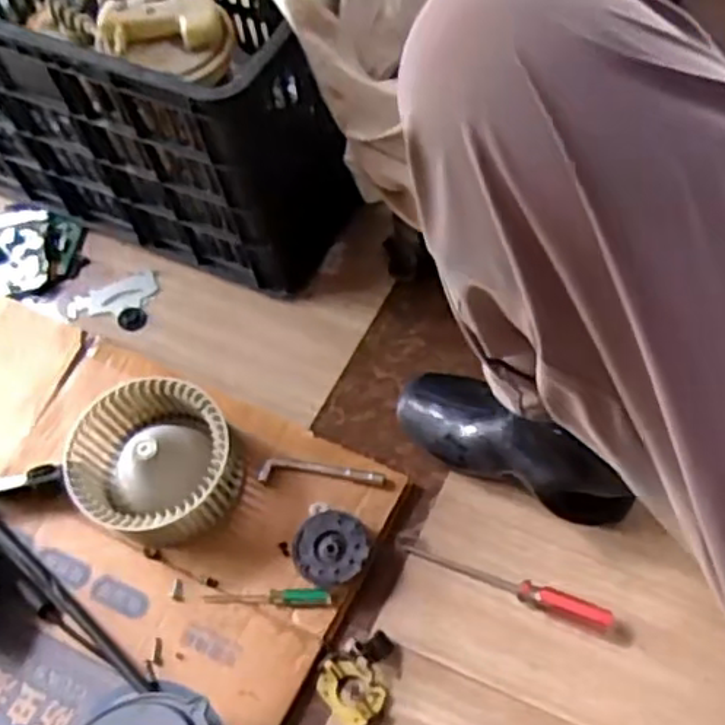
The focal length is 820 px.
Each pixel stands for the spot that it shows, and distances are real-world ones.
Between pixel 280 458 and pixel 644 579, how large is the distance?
36.2 cm

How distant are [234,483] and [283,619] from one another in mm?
143

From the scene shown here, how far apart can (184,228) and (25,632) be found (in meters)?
0.438

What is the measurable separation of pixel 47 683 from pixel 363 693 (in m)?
0.279

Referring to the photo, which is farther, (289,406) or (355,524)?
(289,406)

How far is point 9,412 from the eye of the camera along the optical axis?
2.917ft

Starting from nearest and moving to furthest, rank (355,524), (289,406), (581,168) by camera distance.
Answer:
(581,168) → (355,524) → (289,406)

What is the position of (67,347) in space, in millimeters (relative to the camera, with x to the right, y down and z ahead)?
(-297, -12, 875)

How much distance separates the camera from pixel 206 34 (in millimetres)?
765

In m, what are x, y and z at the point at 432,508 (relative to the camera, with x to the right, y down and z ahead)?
(0.069, 0.143, 0.789)

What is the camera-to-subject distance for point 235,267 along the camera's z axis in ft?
3.085

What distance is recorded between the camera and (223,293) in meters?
0.937

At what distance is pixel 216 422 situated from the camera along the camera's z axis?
76.3cm

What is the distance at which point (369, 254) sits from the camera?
973 millimetres

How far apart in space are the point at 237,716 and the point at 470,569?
240mm

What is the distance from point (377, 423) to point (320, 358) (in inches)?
4.08

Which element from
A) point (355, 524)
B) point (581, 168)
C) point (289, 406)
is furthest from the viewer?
point (289, 406)

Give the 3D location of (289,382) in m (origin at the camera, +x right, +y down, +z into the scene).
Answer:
(-0.074, 0.024, 0.874)

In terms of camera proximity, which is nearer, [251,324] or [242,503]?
[242,503]

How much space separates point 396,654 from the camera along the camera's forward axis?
0.714 metres

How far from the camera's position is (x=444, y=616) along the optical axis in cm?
72.9

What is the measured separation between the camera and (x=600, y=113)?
1.043 feet

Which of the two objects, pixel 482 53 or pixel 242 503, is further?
pixel 242 503
